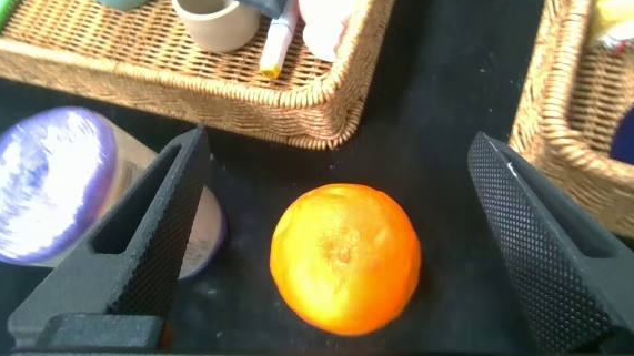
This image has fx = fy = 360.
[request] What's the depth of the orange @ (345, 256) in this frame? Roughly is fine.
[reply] About 6 inches from the camera.
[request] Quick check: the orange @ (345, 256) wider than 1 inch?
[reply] Yes.
